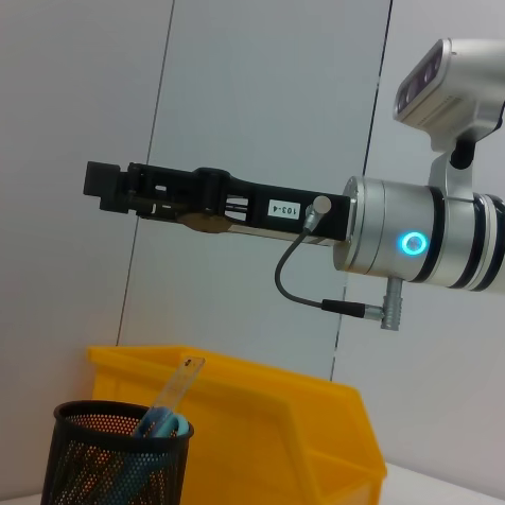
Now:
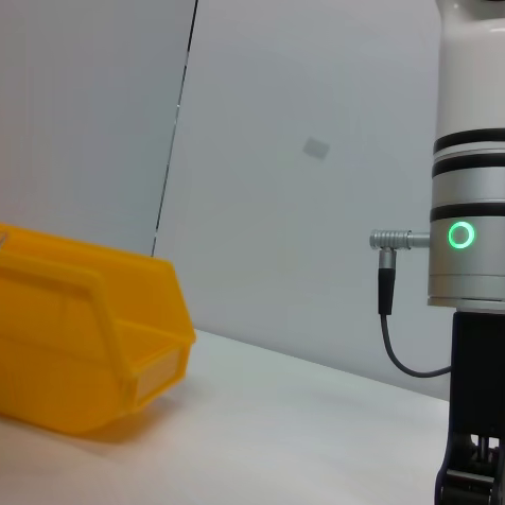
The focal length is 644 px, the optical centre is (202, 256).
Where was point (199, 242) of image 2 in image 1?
[384, 366]
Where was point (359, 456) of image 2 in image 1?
out of view
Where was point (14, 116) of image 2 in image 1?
[204, 247]
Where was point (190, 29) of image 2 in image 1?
[368, 156]
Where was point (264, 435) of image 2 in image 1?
out of view
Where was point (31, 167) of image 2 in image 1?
[218, 293]
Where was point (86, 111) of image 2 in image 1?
[269, 239]
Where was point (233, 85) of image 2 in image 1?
hidden
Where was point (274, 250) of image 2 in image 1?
[470, 377]
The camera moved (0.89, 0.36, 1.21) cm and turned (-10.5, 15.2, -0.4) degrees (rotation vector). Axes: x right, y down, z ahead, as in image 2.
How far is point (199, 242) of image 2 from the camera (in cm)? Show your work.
In image 1: (384, 366)
Lens distortion: small
With the camera's turn undone = (384, 366) rotated by (10.5, -15.2, 0.4) degrees = (207, 245)
Shift in x = 207 − 199 = 8 px, too small to triangulate
Depth ≈ 89.0 cm
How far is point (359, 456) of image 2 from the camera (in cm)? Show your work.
In image 1: out of view, so can't triangulate
Depth ≈ 52.9 cm
